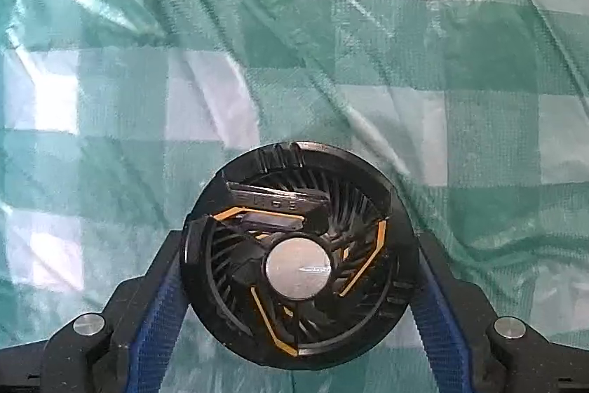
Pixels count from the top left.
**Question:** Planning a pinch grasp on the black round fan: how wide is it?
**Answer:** about 6.1 centimeters

